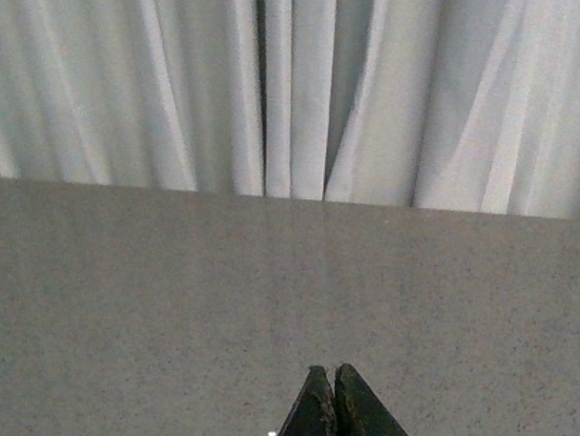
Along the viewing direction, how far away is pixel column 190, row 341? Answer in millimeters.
About 465 millimeters.
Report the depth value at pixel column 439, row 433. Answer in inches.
About 14.7 inches.
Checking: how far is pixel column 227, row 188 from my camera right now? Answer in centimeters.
About 71.5 centimeters.
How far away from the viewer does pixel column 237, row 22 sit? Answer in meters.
About 0.579 meters.
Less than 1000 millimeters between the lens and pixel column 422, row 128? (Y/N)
Y.
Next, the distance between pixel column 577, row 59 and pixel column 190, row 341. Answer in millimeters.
About 449 millimeters.
